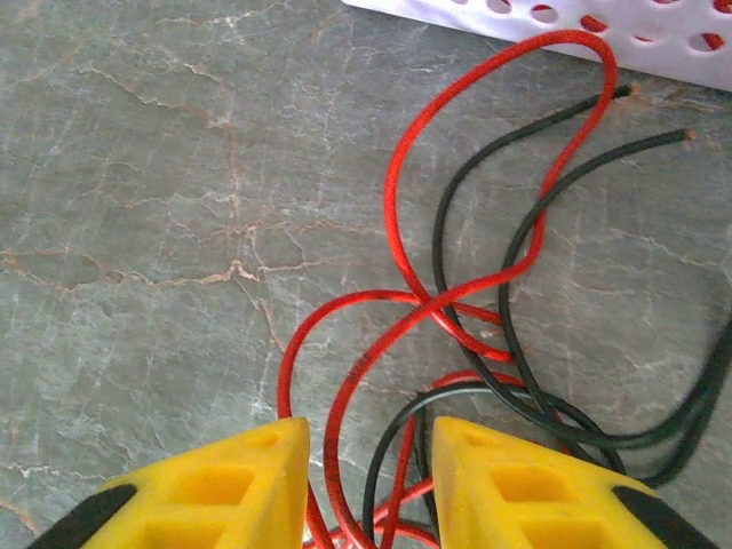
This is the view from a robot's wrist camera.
How big is the sideways gap from the hand to the white basket near <675, 39>, and which way? I need it in inches. Just the number. Use signs: + is left.
-3
please estimate depth for the white basket near <675, 39>
I need it in inches. Just the number.
5
Going by the picture from the wrist, should the gripper shift up or shift down to point at the white basket near <675, 39>?
up
